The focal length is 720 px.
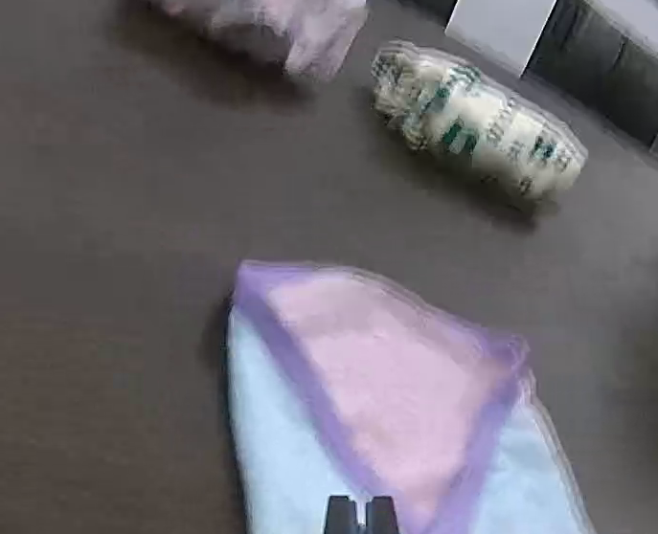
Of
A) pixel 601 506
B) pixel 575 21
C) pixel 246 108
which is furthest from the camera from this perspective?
pixel 575 21

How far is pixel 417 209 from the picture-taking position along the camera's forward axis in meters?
0.462

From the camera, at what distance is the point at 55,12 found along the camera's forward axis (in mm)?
416

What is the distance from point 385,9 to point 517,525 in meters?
0.873

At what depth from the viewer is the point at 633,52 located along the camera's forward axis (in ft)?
5.966

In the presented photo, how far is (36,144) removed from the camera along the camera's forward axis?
0.297m

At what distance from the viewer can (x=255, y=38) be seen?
0.483 meters

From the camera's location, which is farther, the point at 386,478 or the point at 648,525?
the point at 648,525

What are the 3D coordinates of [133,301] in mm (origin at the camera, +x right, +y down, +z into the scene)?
(-71, 12, 253)

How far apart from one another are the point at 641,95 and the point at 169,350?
1950 mm

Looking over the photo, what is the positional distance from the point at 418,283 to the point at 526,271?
0.138 m

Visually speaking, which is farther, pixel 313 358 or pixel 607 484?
pixel 607 484

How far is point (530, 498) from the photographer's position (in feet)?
0.889

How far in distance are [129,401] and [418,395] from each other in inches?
4.85

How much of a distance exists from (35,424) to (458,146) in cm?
40.8

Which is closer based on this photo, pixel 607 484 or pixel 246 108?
pixel 607 484

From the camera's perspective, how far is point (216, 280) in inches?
11.40

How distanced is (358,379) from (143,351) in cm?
8.6

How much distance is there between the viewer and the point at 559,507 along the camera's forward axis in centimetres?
27.7

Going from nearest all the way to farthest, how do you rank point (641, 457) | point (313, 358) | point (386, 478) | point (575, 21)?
point (386, 478)
point (313, 358)
point (641, 457)
point (575, 21)

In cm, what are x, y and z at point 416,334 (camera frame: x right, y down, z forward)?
(4.0, 3.1, 32.3)

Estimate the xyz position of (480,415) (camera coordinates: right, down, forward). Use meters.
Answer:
(0.065, 0.064, 0.298)

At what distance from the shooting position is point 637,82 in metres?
1.845
